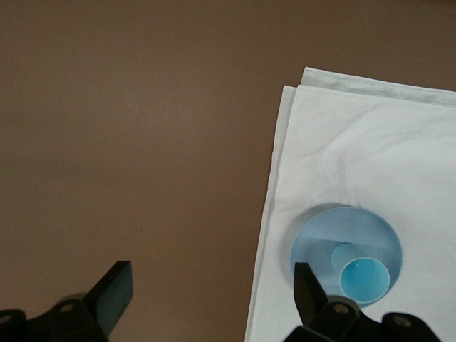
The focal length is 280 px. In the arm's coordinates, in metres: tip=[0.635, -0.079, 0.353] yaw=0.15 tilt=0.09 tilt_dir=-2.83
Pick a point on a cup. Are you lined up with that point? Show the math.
Cup: at (363, 276)
Spot straight below the gripper: (241, 187)
Gap right in the image ≈ 0.206 m
Gap up in the image ≈ -0.145 m
Image right, in the arm's axes = (cos(yaw), sin(yaw)) = (cos(0.15), sin(0.15)) = (0.989, 0.149)
Image up, in the arm's axes = (-sin(yaw), cos(yaw)) = (-0.149, 0.989)
Move = gap right × image right + gap up × image up = 0.206 × (0.989, 0.149) + (-0.145) × (-0.149, 0.989) = (0.225, -0.113) m
New position = tip + move = (0.635, -0.079) + (0.225, -0.113) = (0.860, -0.192) m
Distance to move = √(0.225² + (-0.113)²) = 0.252 m
Lined up (within 0.02 m)? 0.252 ≥ 0.02, so no
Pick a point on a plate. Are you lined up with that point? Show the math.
Plate: at (335, 227)
Spot straight below the gripper: (241, 187)
Gap right in the image ≈ 0.172 m
Gap up in the image ≈ -0.074 m
Image right, in the arm's axes = (cos(yaw), sin(yaw)) = (cos(0.15), sin(0.15)) = (0.989, 0.149)
Image up, in the arm's axes = (-sin(yaw), cos(yaw)) = (-0.149, 0.989)
Move = gap right × image right + gap up × image up = 0.172 × (0.989, 0.149) + (-0.074) × (-0.149, 0.989) = (0.181, -0.048) m
New position = tip + move = (0.635, -0.079) + (0.181, -0.048) = (0.816, -0.127) m
Distance to move = √(0.181² + (-0.048)²) = 0.187 m
Lined up (within 0.02 m)? 0.187 ≥ 0.02, so no
